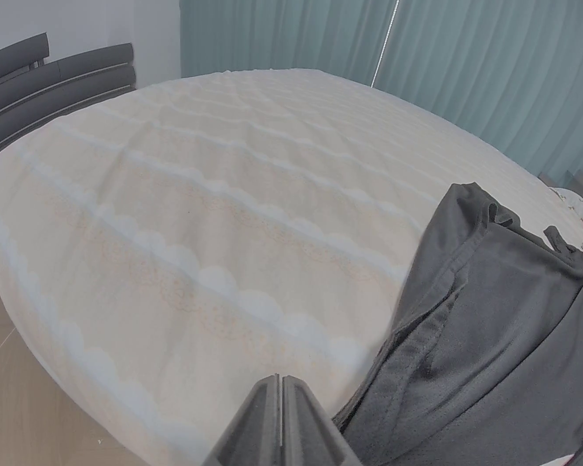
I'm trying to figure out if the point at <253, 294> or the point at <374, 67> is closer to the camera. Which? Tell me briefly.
Looks like the point at <253, 294>.

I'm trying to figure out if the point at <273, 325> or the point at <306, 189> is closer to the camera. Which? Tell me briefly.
Looks like the point at <273, 325>.

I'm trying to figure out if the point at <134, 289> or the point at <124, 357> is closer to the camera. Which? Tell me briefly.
Looks like the point at <124, 357>.

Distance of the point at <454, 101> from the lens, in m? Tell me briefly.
1.175 m or so.

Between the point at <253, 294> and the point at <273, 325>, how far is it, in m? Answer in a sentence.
I get 0.021 m.

